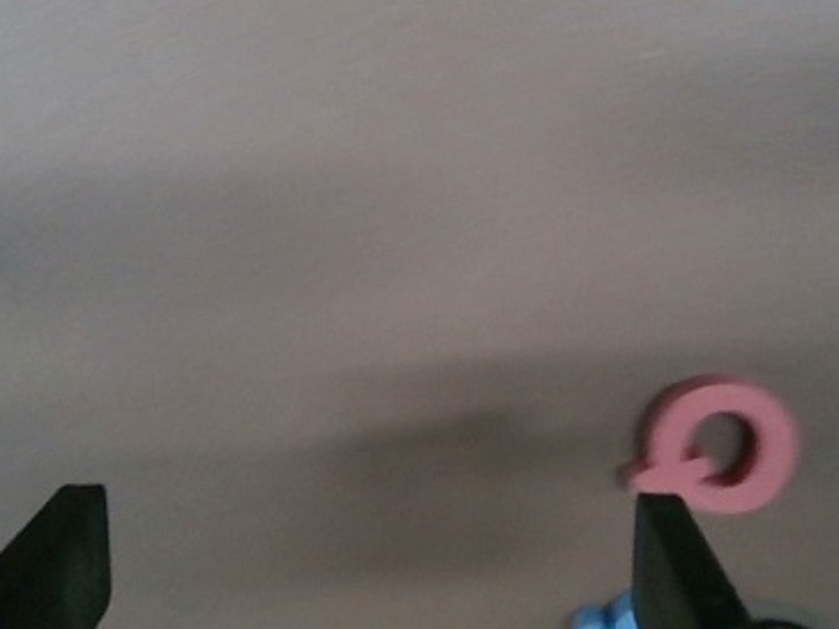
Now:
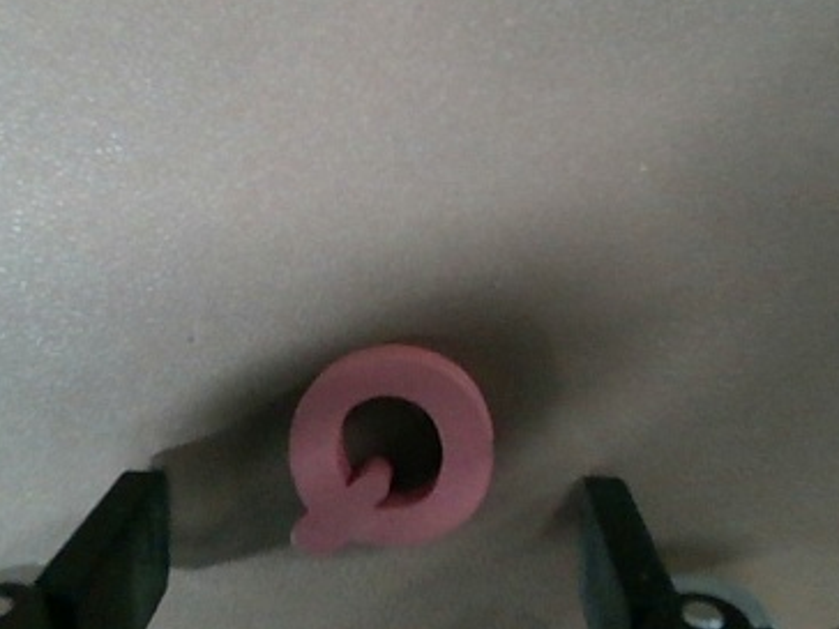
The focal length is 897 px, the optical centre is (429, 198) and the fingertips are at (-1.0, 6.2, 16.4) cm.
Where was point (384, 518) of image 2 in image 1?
[704, 490]
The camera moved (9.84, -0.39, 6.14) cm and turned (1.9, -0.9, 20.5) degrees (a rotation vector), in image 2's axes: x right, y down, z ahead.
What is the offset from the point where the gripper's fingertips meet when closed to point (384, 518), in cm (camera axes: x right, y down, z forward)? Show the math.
Match in image 1: (704, 490)
Lens distortion: small
Corrected for the turn = (704, 490) rotated by (-1.9, 0.9, -20.5) degrees = (814, 405)
Shift in x = 814 - 384 = 430 px
Pixels from centre = 814 - 429 = 385 px
Depth = (focal length * move right - pixels from centre * move ahead) / shift = (897 * 9.84 - 385 * 6.14) / 430 = (8826.48 - 2363.9) / 430 = 6462.58 / 430 = 15.0 cm
Right of the camera = (x - centre x) * depth / focal length = (384 - 429) * 15.0 / 897 = -0.8 cm
Down from the camera = (y - centre y) * depth / focal length = (518 - 198) * 15.0 / 897 = 5.4 cm
From the fingertips = (right, down, depth) - fingertips = (-0.8, 5.4, 15.0) - (-1.0, 6.2, 16.4) = (0.2, -0.8, -1.4) cm
Between the fingers? yes
